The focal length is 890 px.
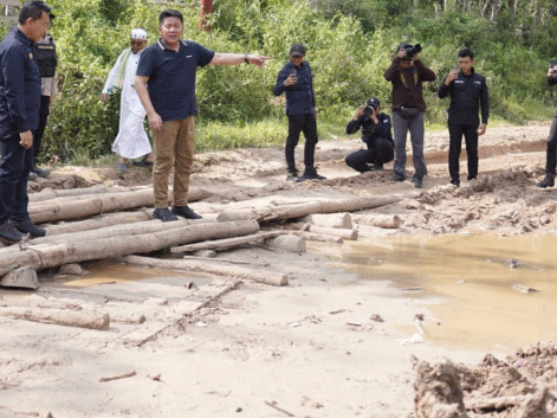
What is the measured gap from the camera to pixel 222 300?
6233 millimetres

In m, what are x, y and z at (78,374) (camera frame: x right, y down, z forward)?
(-1.01, 0.84, 4.48)

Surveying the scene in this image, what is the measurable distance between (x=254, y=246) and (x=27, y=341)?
11.8 feet

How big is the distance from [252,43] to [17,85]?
485 inches

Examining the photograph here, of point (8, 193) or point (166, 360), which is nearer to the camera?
point (166, 360)

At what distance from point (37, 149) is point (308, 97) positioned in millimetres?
3564

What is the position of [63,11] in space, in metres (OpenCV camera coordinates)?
(-3.67, -3.37, 15.07)

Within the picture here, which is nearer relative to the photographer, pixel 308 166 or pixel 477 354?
pixel 477 354

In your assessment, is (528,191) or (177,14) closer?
(177,14)

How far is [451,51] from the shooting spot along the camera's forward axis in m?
22.6

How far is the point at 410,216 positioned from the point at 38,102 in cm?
468

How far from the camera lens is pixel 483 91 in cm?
1163

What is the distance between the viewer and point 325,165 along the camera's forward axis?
13.1 m

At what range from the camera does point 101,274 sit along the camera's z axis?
7.04 meters

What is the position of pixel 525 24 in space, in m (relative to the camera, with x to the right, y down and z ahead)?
(8.72, -6.51, 31.53)

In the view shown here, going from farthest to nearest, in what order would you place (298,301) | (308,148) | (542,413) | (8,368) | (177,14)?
(308,148), (177,14), (298,301), (8,368), (542,413)

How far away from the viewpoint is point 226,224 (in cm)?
830

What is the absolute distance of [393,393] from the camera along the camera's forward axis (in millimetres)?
4404

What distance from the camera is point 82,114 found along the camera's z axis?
12439 millimetres

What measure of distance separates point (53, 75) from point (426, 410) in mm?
7469

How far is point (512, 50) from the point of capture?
87.4 feet

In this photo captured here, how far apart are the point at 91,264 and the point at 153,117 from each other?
1.54 meters

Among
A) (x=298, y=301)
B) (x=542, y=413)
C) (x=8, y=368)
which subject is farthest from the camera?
(x=298, y=301)
